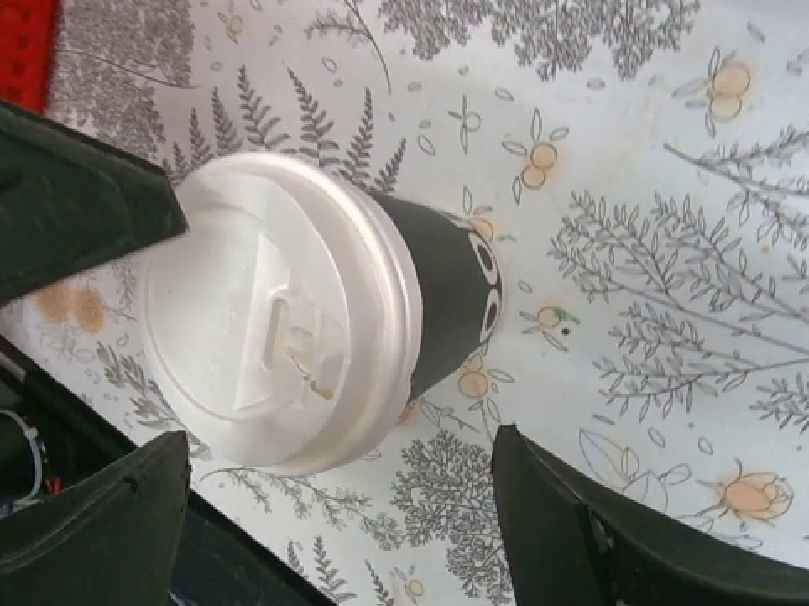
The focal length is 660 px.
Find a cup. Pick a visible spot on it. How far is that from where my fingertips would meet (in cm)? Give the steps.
Where the fingertips would meet: at (340, 449), depth ≈ 14.9 cm
Cup: at (314, 299), depth ≈ 16.1 cm
Forward = object depth - fingertip depth = 16.1 - 14.9 = 1.2 cm
Right of the fingertips ≈ -0.6 cm
Down from the fingertips ≈ -3.5 cm
Distance = √(forward² + right² + down²) = √(1.2² + (-0.6)² + (-3.5)²) = 3.7 cm
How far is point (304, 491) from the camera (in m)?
0.33
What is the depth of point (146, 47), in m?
0.34
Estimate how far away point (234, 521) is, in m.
0.36
